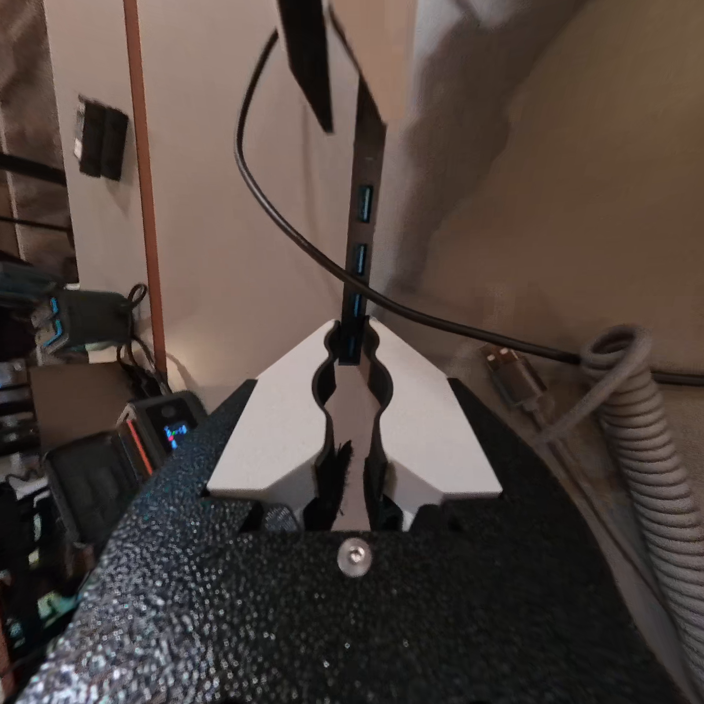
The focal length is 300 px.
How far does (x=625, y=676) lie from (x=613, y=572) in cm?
11.9

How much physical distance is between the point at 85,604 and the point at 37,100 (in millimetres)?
3349

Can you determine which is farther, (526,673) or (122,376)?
(122,376)

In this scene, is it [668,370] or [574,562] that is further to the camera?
[668,370]

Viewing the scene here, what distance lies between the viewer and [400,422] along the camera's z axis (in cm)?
8.0

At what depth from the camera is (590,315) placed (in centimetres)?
11.5

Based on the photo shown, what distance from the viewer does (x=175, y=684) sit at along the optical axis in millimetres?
38

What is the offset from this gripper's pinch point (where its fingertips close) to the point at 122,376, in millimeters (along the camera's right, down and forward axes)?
(-254, 42, 175)

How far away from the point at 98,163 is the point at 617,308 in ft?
1.261

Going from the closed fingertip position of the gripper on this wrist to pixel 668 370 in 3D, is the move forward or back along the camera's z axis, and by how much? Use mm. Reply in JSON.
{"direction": "back", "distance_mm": 47}

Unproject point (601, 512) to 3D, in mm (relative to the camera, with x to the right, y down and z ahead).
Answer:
(102, 65, 120)

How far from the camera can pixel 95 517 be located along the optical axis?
211mm

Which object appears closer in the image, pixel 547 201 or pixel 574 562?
pixel 574 562

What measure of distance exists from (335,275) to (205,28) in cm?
22.0

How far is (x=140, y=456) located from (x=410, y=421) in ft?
0.726

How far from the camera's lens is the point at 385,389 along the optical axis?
9.8 cm

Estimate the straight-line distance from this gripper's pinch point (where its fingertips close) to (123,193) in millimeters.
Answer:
281

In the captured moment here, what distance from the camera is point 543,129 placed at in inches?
4.52

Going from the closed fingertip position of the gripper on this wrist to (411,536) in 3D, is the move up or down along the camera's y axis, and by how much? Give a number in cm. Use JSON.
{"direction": "down", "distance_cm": 4.8}

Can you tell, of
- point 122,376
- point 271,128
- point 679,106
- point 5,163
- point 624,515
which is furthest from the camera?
point 5,163

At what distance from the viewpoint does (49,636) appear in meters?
1.470

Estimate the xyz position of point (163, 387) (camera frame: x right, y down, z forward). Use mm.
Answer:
(-168, 31, 262)

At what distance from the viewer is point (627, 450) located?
0.103 metres

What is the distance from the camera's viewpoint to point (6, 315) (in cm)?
121.2

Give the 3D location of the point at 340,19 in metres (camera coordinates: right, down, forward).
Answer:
(-0.003, -0.073, 0.065)

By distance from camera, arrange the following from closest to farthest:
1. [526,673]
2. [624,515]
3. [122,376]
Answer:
[526,673]
[624,515]
[122,376]

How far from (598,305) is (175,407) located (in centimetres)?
27.4
